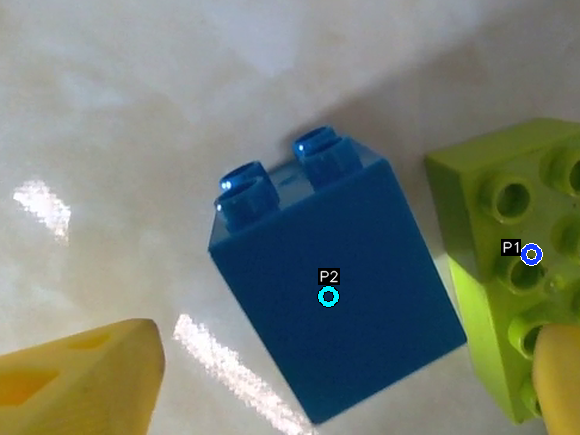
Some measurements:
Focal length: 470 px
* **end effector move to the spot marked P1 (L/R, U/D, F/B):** Right 3.8 cm, up 1.4 cm and forward 1.1 cm.
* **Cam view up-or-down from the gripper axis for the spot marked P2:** Up.
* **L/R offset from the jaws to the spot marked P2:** Left 0.3 cm.
